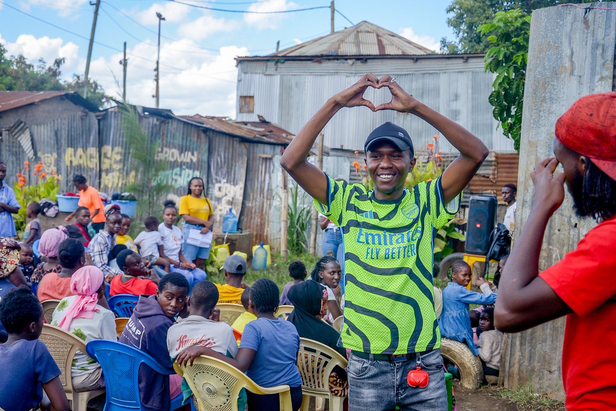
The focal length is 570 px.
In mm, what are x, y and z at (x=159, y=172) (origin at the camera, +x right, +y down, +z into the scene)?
(-3373, -754, 12945)

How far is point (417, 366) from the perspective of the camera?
2.36 metres

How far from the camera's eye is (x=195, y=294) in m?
3.67

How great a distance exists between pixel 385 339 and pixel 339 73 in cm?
1673

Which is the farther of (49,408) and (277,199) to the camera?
(277,199)

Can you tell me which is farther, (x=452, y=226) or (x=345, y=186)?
(x=452, y=226)

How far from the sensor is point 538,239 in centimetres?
150

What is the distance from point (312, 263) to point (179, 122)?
208 inches

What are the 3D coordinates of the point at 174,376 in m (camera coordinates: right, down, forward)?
(-0.91, 1.17, 3.88)

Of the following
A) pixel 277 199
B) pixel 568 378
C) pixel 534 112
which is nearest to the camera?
pixel 568 378

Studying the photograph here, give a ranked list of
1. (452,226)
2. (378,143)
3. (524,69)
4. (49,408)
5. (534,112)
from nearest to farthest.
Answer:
1. (378,143)
2. (49,408)
3. (534,112)
4. (524,69)
5. (452,226)

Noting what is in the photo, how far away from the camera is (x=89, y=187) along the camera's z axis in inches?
357

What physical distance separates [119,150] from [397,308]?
13343 mm

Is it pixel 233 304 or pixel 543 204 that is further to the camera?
pixel 233 304

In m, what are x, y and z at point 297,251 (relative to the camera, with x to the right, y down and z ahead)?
(-0.23, 1.00, 12.40)

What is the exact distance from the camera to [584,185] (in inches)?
58.7

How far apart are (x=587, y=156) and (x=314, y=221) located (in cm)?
996

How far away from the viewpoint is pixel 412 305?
2375 mm

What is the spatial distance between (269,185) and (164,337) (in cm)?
956

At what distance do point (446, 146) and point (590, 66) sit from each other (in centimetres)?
1262

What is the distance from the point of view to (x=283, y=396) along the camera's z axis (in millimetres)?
3656

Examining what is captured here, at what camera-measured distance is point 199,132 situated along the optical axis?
1373 centimetres

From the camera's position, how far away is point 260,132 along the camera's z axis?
1448 cm
